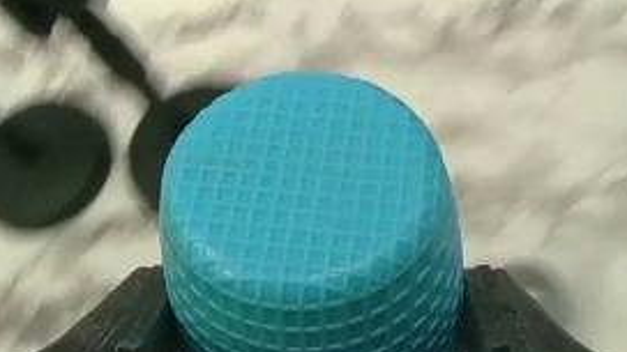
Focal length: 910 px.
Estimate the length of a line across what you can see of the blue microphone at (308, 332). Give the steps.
Real size ~ 3.7 cm
Endpoints: (183, 332), (455, 332)
Size in pixels = 455 - 183 = 272 px
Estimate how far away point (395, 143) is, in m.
0.121
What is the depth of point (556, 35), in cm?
60.1
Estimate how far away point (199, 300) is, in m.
0.115
